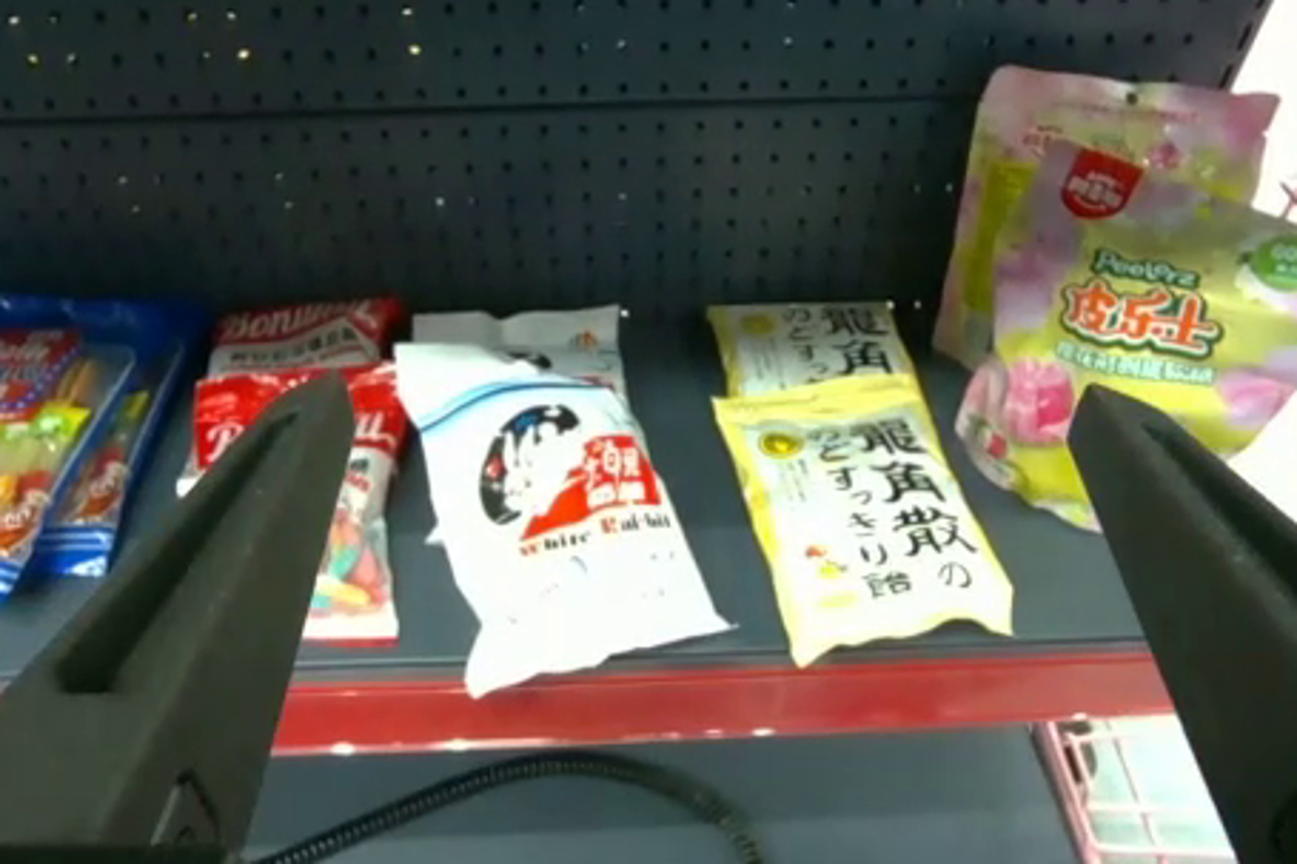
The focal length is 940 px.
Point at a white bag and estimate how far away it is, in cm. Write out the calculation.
Location: (565, 508)
Edge pixels: (433, 522), (655, 470)
Size in the image = √((655 − 433)² + (522 − 470)²) = 228 px
Physical size ≈ 11.8 cm
Distance = focal length × physical size ÷ size in the image = 940 × 11.8 ÷ 228 = 48.6 cm
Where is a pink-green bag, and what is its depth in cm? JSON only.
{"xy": [1135, 280], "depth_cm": 45.9}
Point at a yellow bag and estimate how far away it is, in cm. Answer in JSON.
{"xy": [865, 508], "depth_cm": 50.5}
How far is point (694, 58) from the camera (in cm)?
52.7
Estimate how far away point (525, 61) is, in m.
0.523
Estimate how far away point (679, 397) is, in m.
0.587
